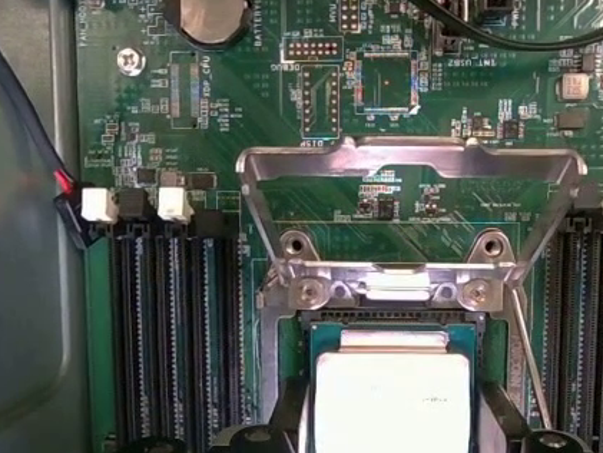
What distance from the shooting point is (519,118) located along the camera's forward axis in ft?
0.505

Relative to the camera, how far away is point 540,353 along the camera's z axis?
6.08 inches

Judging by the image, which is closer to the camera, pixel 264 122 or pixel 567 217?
pixel 567 217

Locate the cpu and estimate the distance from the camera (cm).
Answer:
(390, 417), 15.0 cm

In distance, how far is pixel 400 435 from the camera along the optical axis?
15.0 centimetres

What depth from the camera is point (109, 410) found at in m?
0.174

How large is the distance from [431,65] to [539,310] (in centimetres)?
7.6

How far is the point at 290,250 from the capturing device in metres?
0.164

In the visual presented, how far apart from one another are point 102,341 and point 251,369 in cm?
4.5

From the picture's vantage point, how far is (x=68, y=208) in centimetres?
15.7

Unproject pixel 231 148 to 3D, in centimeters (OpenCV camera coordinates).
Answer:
(-2.0, -2.2, 16.5)

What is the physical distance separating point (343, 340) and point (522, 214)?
62 mm

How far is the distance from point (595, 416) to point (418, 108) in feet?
0.332

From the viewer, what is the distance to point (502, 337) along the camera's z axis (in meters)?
0.156

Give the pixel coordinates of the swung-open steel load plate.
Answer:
[408, 165]

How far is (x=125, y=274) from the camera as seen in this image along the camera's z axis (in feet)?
0.549

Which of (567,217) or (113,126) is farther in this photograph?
(113,126)

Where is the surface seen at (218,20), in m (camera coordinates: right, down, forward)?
(-0.022, -0.056, 0.159)
